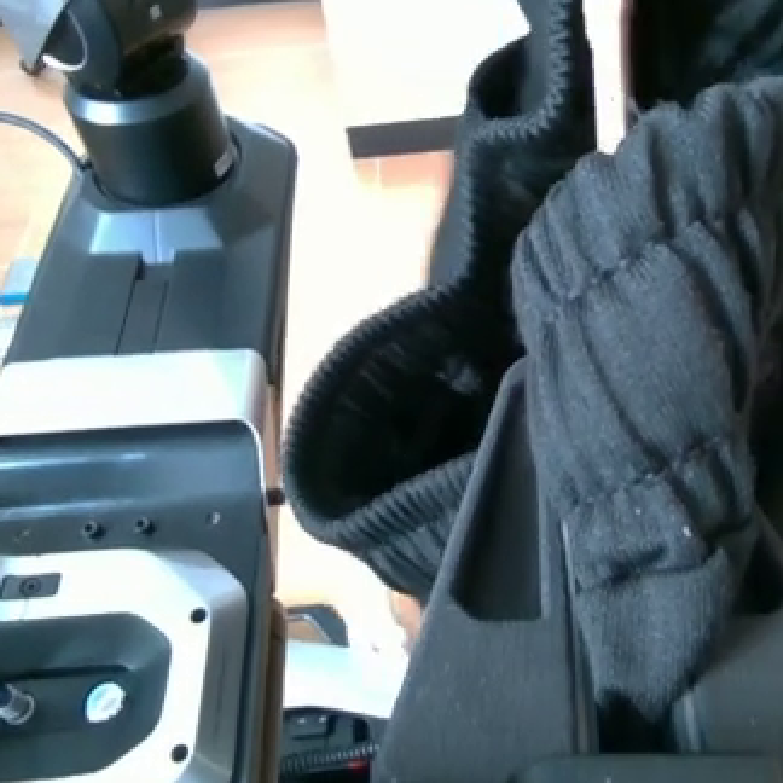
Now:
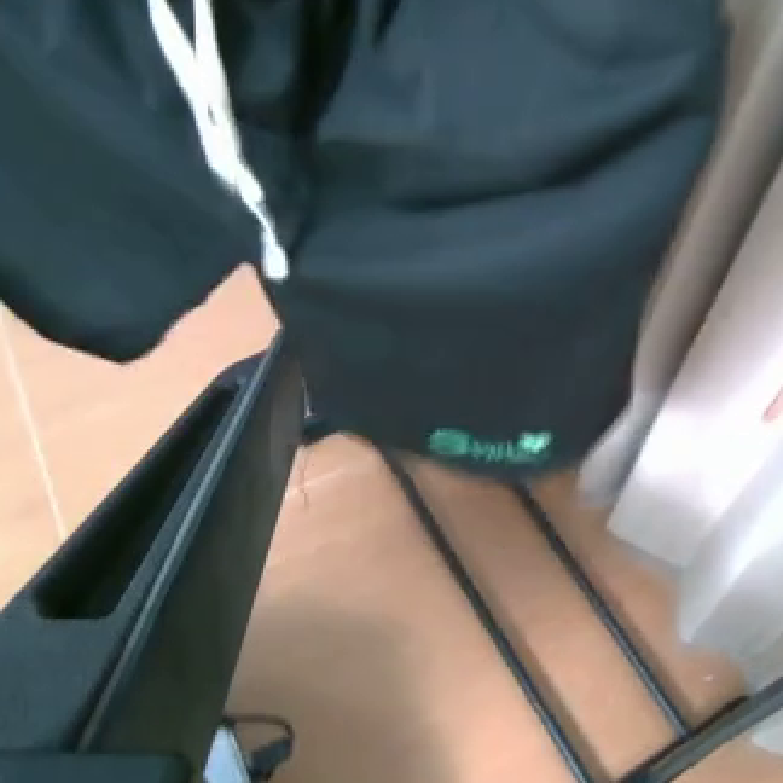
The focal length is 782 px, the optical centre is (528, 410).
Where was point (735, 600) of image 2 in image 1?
out of view
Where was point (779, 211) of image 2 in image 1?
out of view
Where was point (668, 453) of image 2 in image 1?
out of view
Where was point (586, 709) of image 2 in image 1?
out of view
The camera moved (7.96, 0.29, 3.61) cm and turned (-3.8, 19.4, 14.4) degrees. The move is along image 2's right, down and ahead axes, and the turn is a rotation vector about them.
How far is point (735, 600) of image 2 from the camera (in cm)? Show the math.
Match in image 1: out of view, so can't triangulate
Estimated depth ≈ 112.1 cm
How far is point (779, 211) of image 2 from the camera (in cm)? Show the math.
Match in image 1: out of view, so can't triangulate
Estimated depth ≈ 68.1 cm
